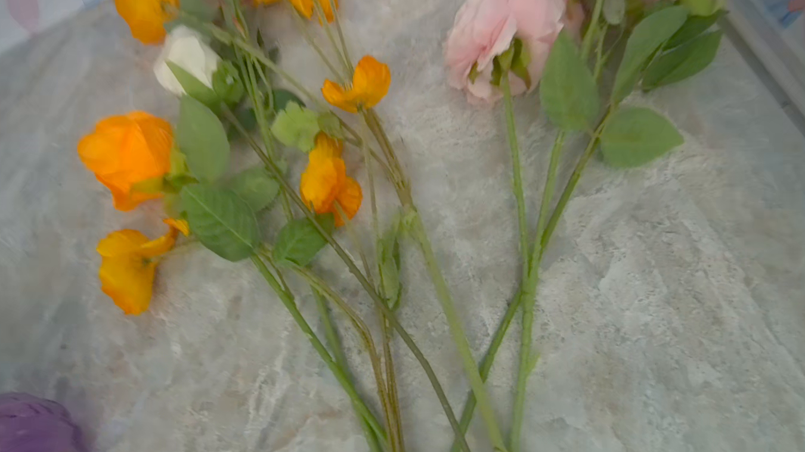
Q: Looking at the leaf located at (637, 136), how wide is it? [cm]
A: 4.5 centimeters.
